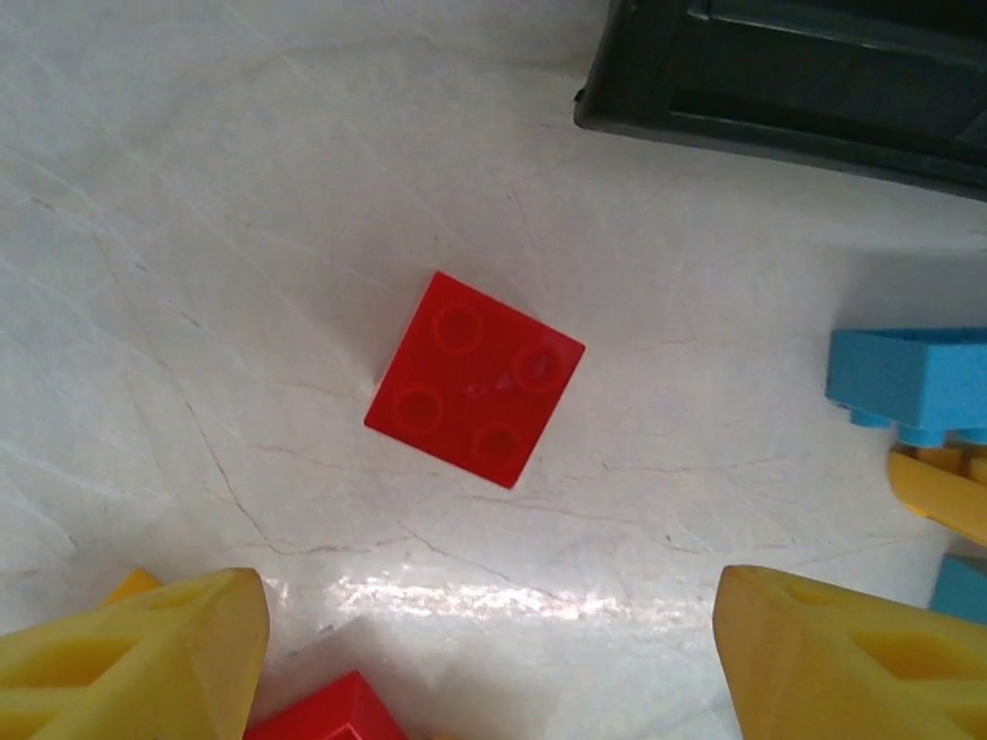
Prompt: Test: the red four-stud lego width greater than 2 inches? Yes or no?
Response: No

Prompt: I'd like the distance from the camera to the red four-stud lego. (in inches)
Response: ~4.3 inches

